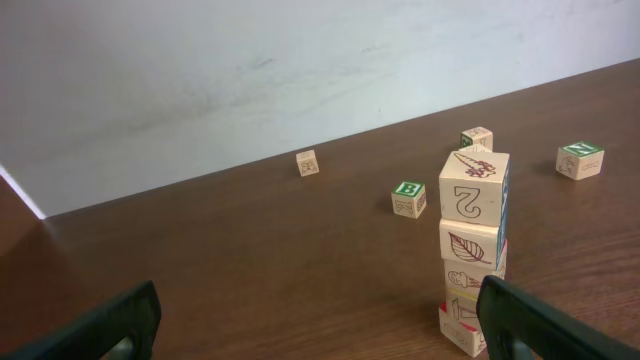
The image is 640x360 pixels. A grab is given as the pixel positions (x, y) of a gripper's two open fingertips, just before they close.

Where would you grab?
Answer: [[552, 156], [613, 179]]

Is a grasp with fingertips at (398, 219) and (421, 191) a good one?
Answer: Yes

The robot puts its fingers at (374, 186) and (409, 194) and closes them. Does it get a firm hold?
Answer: No

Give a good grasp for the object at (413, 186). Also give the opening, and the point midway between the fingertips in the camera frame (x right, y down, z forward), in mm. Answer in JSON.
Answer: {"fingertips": [[390, 200], [431, 209]], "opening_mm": 53, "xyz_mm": [107, 29, 390]}

